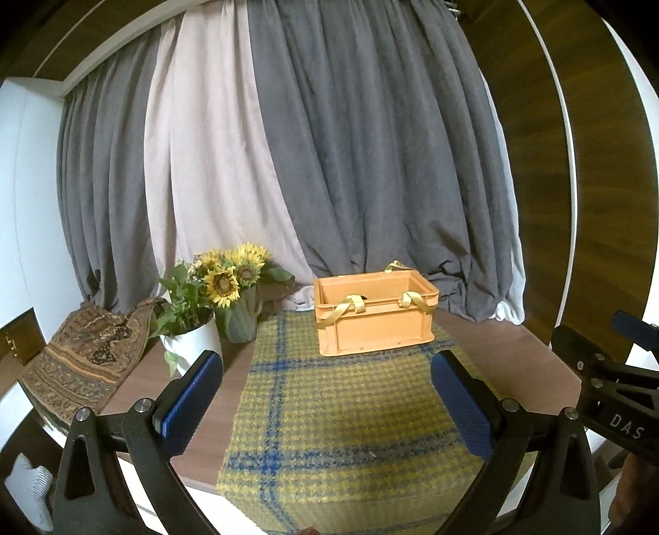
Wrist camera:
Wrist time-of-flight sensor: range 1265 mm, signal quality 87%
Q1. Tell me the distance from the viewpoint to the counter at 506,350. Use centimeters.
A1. Approx. 50.2 centimeters

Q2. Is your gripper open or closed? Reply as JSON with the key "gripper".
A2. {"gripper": "open"}

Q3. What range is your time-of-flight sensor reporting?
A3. 1265 mm

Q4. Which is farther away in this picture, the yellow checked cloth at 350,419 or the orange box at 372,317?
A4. The orange box

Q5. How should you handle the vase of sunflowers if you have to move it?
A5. Keep it upright and grip gently

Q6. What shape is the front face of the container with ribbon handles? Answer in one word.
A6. Rectangular

